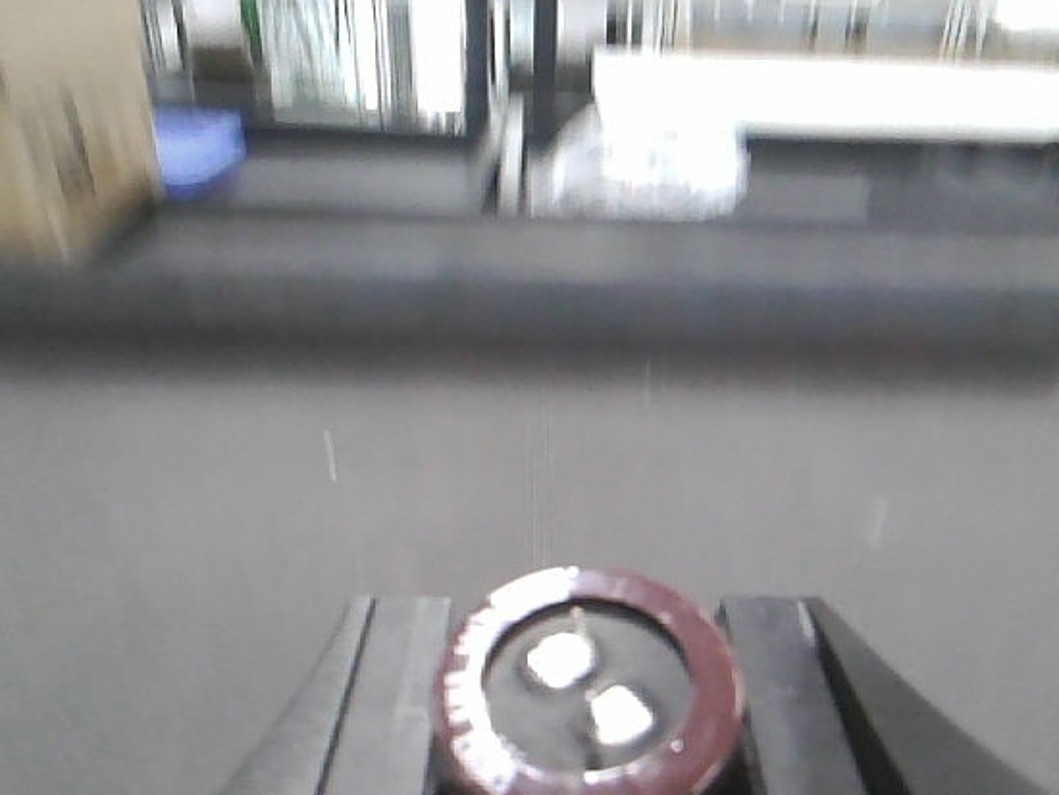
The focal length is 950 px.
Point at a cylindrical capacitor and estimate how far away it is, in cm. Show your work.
Location: (592, 693)
Endpoints: (438, 734), (738, 734)
Span in pixels = 738 - 438 = 300 px
Physical span ≈ 2.6 cm
Distance = focal length · physical span / span in pixels = 950 · 2.6 / 300 = 8.2 cm
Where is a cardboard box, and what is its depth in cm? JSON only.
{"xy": [60, 116], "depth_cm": 67.7}
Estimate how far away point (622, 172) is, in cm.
131.7
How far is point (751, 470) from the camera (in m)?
0.563
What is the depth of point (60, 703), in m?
0.384
